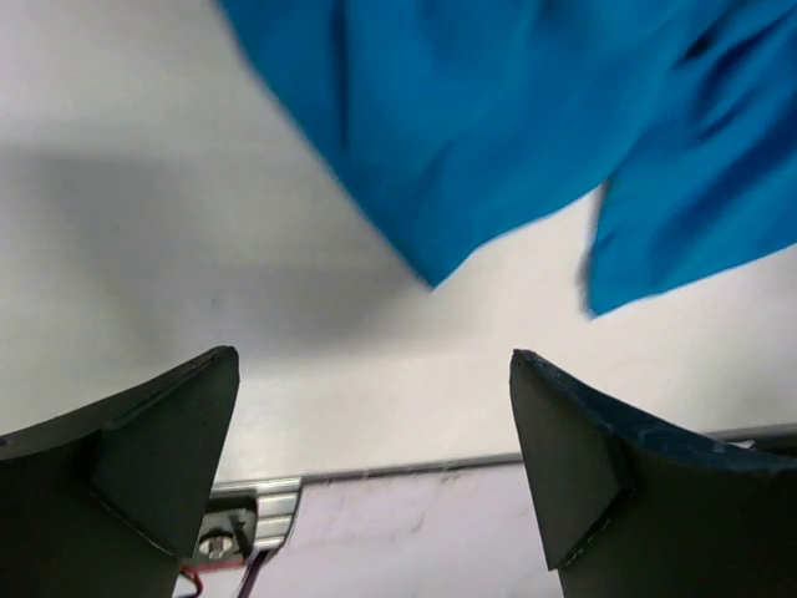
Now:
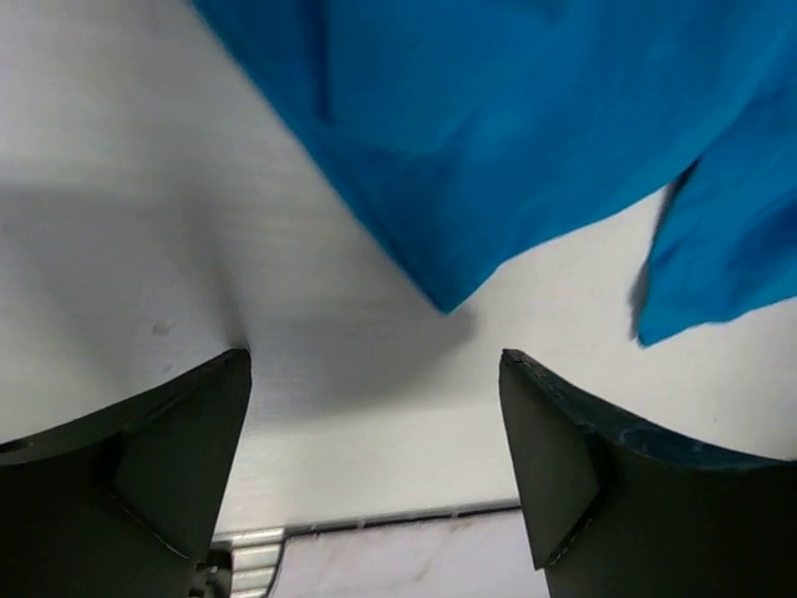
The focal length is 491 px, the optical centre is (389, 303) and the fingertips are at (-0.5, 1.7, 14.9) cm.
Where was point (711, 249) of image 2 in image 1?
[637, 238]
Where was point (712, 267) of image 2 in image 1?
[640, 251]
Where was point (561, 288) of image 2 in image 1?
[522, 268]
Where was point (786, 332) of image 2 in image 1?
[706, 305]
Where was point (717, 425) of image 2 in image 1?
[664, 390]
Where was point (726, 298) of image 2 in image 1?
[654, 276]
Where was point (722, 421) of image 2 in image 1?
[668, 386]
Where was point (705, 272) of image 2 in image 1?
[634, 255]
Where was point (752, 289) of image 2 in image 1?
[672, 269]
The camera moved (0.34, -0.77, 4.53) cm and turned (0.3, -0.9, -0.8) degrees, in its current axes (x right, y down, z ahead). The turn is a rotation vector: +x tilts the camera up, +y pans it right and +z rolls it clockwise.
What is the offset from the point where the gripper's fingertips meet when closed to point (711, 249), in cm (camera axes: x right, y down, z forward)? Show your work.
Match in image 1: (637, 238)
Lens distortion: small
Corrected for the turn = (637, 238) rotated by (-0.3, 0.9, 0.8) degrees = (647, 244)
Parallax in x = 647 - 711 = -64 px
Pixels from centre = 647 - 389 = 258 px
Depth = (focal length * move right - pixels from centre * move ahead) / parallax = (491 * 0.34 - 258 * 4.53) / (-64) = (166.94 - 1168.74) / (-64) = -1001.8 / (-64) = 15.7 cm
Right of the camera ≈ 10.5 cm
Down from the camera ≈ -1.7 cm
From the fingertips = (right, down, depth) - fingertips = (10.5, -1.7, 15.7) - (-0.5, 1.7, 14.9) = (11.0, -3.4, 0.8) cm
Between the fingers? no
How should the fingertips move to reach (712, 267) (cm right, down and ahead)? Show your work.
Match in image 1: (640, 251)
Lens distortion: small
Corrected for the turn = (640, 251) rotated by (-0.3, 0.9, 0.8) degrees = (650, 257)
Parallax in x = 650 - 712 = -62 px
Pixels from centre = 650 - 389 = 261 px
Depth = (focal length * move right - pixels from centre * move ahead) / parallax = (491 * 0.34 - 261 * 4.53) / (-62) = (166.94 - 1182.33) / (-62) = -1015.39 / (-62) = 16.4 cm
Right of the camera ≈ 11.0 cm
Down from the camera ≈ -1.2 cm
From the fingertips = (right, down, depth) - fingertips = (11.0, -1.2, 16.4) - (-0.5, 1.7, 14.9) = (11.5, -2.9, 1.5) cm
Between the fingers? no
